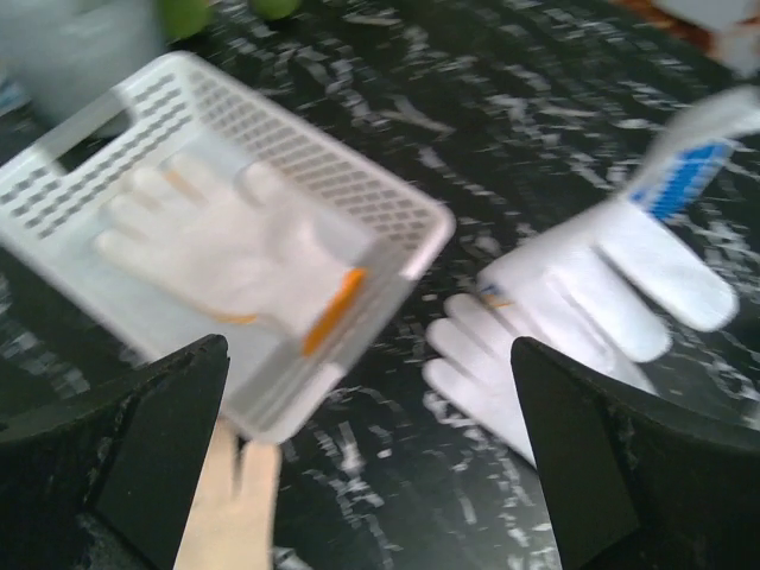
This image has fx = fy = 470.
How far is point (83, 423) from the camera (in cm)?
7.9
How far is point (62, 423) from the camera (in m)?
0.078
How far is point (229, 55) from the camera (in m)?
0.528
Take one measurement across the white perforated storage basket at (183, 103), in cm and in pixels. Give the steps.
Real size ≈ 21.4 cm
Edges: (124, 340), (291, 114)
Size in pixels = √((291 - 124)² + (340 - 114)²) = 281 px
